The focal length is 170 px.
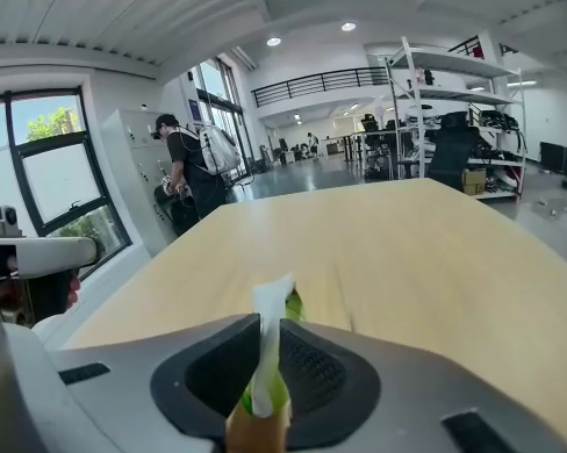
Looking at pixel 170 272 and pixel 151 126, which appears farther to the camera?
pixel 151 126

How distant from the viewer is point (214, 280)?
13.15 inches

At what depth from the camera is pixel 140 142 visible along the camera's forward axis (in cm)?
139.7

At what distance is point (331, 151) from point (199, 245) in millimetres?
5557

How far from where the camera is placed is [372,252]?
0.32 metres

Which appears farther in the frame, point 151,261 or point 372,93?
point 372,93

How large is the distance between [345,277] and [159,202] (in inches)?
78.04

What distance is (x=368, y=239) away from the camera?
36.1 cm

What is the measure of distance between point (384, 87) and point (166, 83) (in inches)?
241.80

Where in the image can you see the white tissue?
[274,300]

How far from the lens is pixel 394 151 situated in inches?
144.78

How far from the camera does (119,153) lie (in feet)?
4.32

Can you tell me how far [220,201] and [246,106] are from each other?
4.79 m

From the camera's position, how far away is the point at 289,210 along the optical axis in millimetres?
612

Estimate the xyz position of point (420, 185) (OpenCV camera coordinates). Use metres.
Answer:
(0.541, -0.166, 0.600)

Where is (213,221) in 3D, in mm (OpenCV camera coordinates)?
(-280, -22, 671)

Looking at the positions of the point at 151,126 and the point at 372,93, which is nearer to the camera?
the point at 151,126

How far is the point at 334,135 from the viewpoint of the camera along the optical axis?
518.9cm
